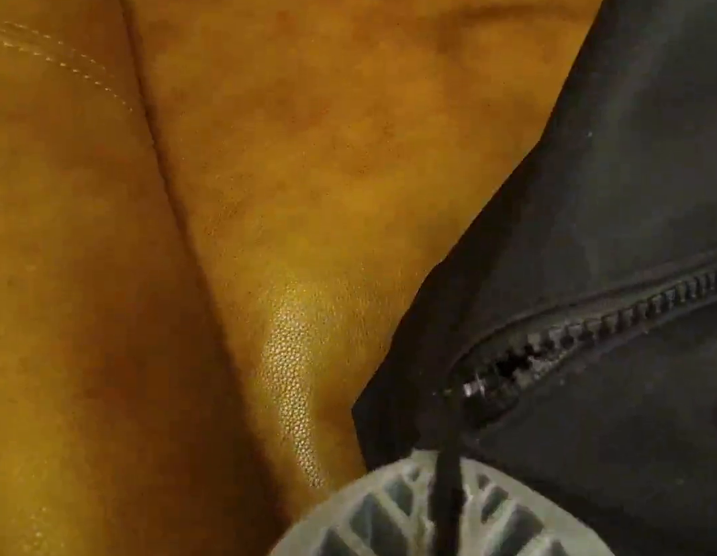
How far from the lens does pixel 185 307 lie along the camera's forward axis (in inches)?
9.97

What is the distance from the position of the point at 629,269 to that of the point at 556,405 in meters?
0.032

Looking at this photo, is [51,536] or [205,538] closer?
[51,536]

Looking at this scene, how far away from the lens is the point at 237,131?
373mm

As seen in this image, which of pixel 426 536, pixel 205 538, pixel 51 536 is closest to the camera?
pixel 426 536

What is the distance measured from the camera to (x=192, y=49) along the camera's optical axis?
397 mm

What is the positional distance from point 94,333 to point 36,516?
0.058m

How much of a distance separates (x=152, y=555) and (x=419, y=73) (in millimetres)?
328

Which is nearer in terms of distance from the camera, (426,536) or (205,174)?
(426,536)

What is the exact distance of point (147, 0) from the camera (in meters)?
0.425

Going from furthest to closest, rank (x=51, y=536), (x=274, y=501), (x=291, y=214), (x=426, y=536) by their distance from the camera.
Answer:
(x=291, y=214) > (x=274, y=501) > (x=51, y=536) > (x=426, y=536)

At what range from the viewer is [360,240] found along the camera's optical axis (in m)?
0.356

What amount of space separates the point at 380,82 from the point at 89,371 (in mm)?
273

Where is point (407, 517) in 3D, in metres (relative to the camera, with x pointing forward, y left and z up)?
(0.100, -0.007, -0.037)

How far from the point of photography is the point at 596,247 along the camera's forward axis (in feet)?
0.426

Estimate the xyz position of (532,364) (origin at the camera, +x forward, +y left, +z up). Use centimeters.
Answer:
(12.9, -3.5, -1.8)

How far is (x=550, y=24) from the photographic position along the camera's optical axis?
1.512 ft

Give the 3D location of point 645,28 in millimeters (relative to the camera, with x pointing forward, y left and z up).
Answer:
(126, -58, 52)

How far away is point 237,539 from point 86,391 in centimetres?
6.9

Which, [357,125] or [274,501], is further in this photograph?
[357,125]

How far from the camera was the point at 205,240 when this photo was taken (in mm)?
343

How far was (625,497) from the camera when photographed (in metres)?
0.129

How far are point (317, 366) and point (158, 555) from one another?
6.06 inches
